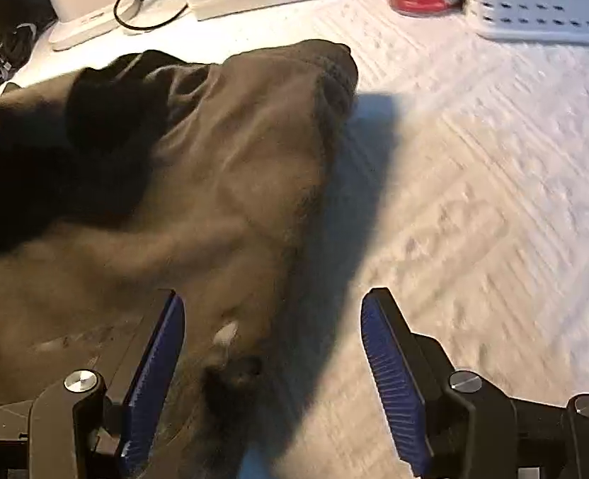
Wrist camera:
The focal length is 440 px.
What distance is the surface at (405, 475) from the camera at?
11.5 cm
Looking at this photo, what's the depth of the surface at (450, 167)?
17.5 cm
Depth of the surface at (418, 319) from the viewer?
14.3 cm
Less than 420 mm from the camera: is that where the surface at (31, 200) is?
Yes
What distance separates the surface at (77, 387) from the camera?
7.4 cm
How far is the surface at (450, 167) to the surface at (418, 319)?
7.0 cm
